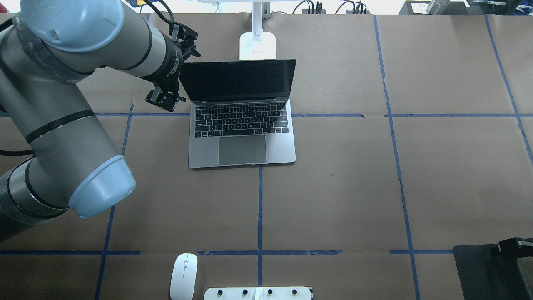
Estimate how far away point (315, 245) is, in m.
0.77
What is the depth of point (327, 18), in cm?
103.2
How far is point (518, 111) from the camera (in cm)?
90.8
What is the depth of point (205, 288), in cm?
72.1
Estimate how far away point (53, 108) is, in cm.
31.0
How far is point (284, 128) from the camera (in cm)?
87.6
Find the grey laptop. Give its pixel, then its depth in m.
(239, 112), 0.893 m
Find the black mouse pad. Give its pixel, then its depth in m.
(489, 271), 0.744 m
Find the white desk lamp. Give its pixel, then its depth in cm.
(258, 44), 96.8 cm
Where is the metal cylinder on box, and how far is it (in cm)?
(435, 7), 107.7 cm
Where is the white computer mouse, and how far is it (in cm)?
(183, 278), 71.0 cm
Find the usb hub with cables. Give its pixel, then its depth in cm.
(318, 9), 112.8 cm
